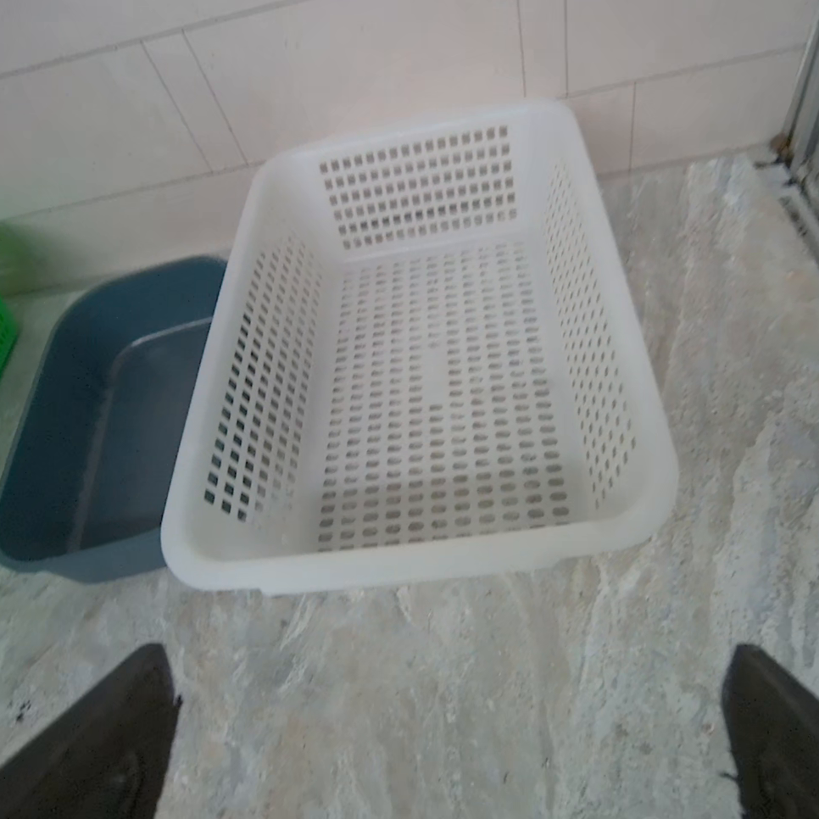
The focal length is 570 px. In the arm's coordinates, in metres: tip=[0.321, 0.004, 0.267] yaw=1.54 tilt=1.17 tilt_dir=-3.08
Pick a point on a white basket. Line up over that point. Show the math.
White basket: pixel (428, 428)
Spot straight below the gripper: (550, 795)
Gap right in the image ≈ -0.065 m
Gap up in the image ≈ 0.203 m
Image right, in the arm's axes = (cos(yaw), sin(yaw)) = (cos(1.54), sin(1.54)) = (0.031, 1.000)
Image up, in the arm's axes = (-sin(yaw), cos(yaw)) = (-1.000, 0.031)
Move = gap right · image right + gap up · image up = -0.065 · (0.031, 1.000) + 0.203 · (-1.000, 0.031) = (-0.205, -0.059) m
Goal = tip + move = (0.321, 0.004) + (-0.205, -0.059) = (0.116, -0.055) m
Distance to move = √((-0.205)² + (-0.059)²) = 0.213 m
Lined up before moving (within 0.02 m)? 0.213 ≥ 0.02, so no
